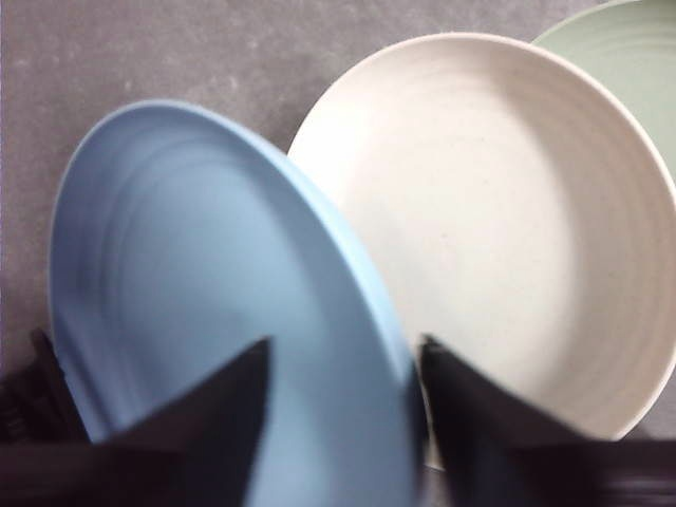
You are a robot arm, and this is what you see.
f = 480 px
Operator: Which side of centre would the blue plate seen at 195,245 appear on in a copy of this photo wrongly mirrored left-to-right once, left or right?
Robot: right
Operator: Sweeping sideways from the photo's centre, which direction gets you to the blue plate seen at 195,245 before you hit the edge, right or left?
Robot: left
